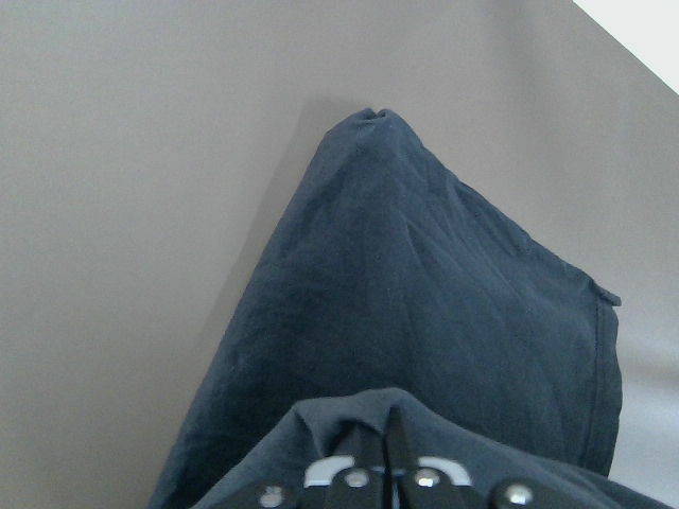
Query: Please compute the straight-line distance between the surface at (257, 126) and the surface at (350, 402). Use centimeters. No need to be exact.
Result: 23
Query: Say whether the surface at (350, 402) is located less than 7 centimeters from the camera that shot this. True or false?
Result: false
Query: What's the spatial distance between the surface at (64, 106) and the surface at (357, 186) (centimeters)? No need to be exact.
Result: 18
